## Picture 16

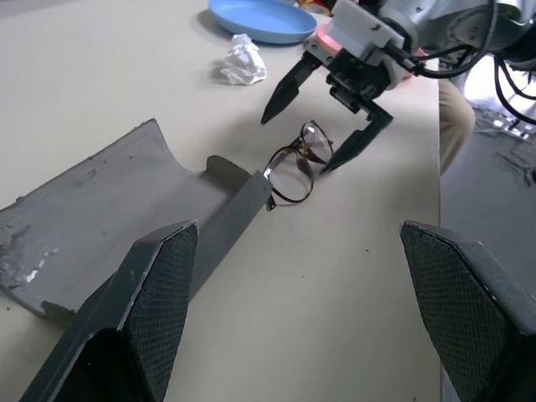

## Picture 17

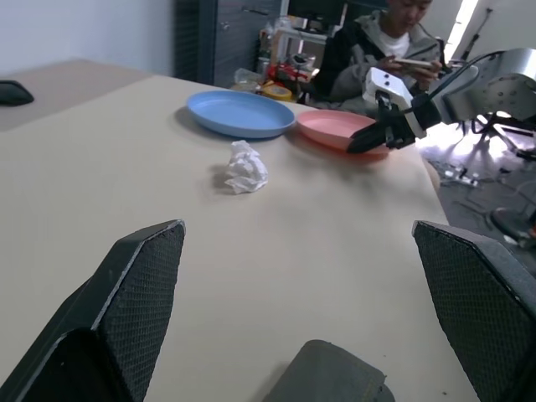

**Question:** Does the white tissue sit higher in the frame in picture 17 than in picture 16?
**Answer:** no

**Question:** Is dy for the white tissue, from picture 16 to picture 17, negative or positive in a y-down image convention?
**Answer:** positive

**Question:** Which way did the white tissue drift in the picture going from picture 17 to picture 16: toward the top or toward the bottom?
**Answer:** toward the top

